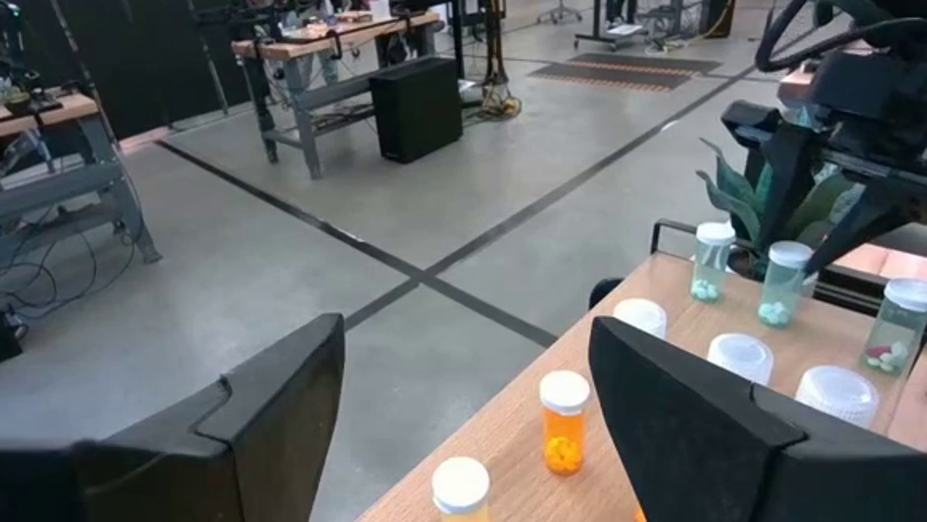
Moving forward 0.07 metres along where it's aimed, does the hand stay short of the orange medicine bottle located at [564, 385]? Reply YES or NO. Answer: YES.
The gripper must shift which way to line up with the orange medicine bottle located at [564, 385], left or right? Answer: right
The white cap located at [461, 481]: how far above or below the gripper axis, as the wrist camera sees it? [m] Answer: down by 0.127
